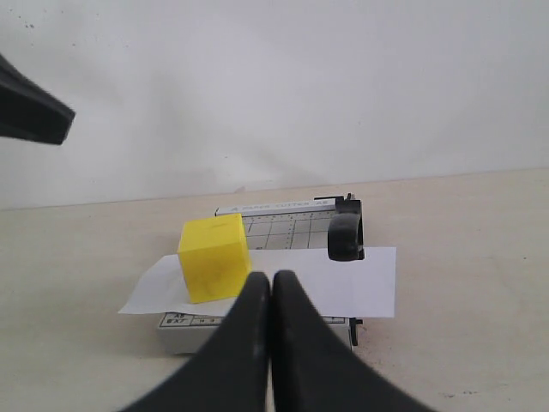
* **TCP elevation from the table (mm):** 219
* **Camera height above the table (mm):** 297
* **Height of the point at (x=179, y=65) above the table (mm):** 223
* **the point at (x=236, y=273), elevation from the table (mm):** 65
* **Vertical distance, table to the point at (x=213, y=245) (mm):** 99
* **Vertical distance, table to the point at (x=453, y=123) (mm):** 83
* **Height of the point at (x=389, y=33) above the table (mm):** 221
